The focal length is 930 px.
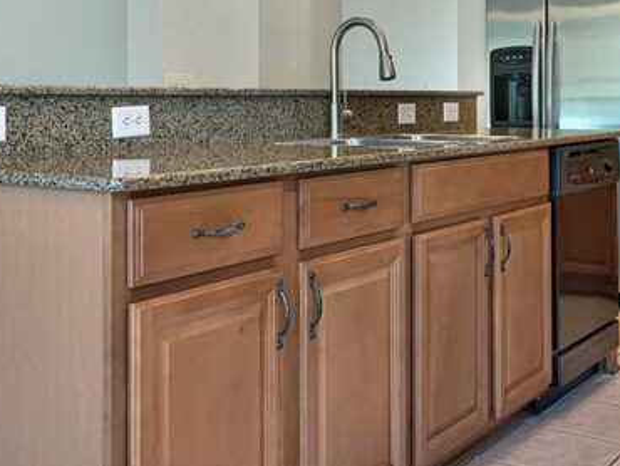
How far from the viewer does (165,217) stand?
1475mm

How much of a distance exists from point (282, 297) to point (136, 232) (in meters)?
0.41

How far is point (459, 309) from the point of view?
2370 millimetres

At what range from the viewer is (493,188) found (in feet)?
8.20

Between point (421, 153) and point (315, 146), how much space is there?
27cm

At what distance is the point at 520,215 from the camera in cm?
265

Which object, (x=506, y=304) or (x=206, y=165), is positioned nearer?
(x=206, y=165)

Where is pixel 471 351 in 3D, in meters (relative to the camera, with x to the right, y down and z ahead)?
(0.43, 0.31, 2.44)

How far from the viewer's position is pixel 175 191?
1493mm

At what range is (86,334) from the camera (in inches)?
57.5

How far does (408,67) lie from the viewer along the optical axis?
21.0 feet

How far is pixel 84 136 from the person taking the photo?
2.05 metres

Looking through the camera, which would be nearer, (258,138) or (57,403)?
(57,403)

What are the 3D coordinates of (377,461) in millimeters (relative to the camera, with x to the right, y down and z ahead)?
(153, 511, 2104)

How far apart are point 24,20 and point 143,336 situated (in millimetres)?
4800

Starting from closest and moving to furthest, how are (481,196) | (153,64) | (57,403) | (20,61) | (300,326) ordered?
(57,403), (300,326), (481,196), (153,64), (20,61)

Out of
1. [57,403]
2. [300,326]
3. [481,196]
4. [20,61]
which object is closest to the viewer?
[57,403]

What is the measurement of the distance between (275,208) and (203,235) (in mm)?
215

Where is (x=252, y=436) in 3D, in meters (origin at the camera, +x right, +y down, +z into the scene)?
(-0.10, 0.37, 1.71)

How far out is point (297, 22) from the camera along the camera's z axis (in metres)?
6.31

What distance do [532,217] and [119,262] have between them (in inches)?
63.2

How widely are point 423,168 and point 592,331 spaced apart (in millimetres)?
1297
